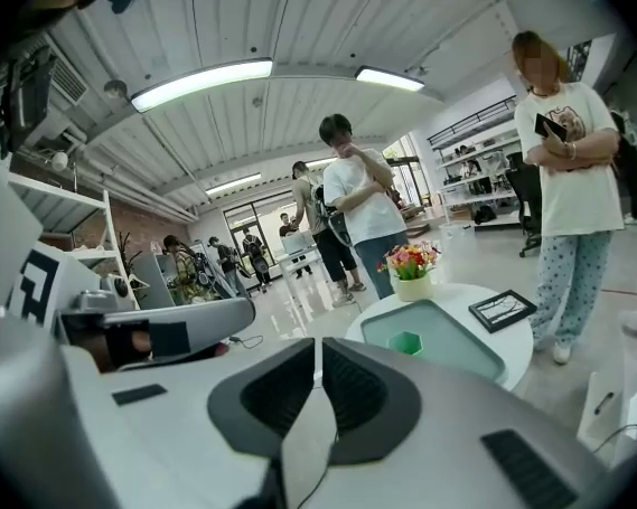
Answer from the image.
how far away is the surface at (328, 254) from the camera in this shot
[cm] Close to 190.6 centimetres.
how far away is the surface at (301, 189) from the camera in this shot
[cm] Close to 179.1 centimetres.
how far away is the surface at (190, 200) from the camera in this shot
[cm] Close to 348.9 centimetres.
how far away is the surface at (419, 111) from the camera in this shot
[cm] Close to 281.3 centimetres.
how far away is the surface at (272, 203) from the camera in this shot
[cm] Close to 428.6 centimetres.
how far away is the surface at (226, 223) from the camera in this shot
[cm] Close to 408.3 centimetres.
